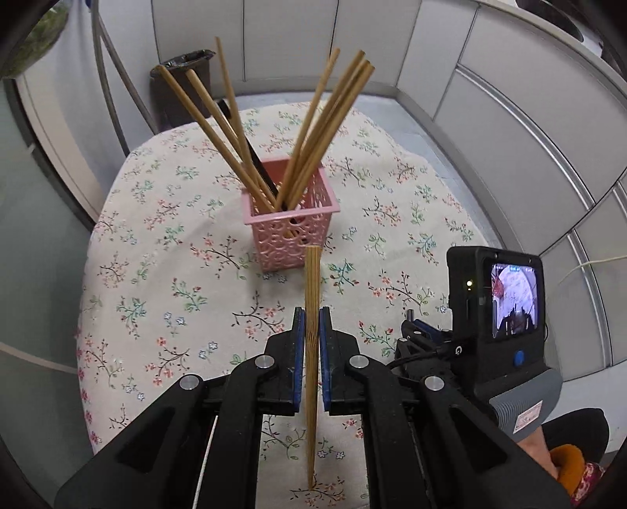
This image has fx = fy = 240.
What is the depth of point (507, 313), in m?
0.105
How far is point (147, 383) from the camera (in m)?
0.187
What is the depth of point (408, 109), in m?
1.033
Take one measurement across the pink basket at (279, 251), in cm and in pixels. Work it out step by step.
Real size ≈ 7.5 cm
Opposite edges: (253, 234), (338, 206)
Size in the image = √((338 - 253)² + (234 - 206)²) = 89 px
